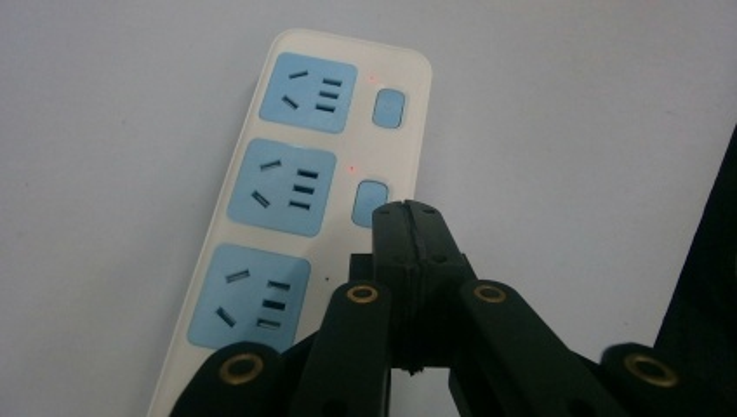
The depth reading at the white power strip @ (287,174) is 142 mm.
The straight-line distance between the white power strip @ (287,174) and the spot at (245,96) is 67 mm.
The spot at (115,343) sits 148 mm from the camera.
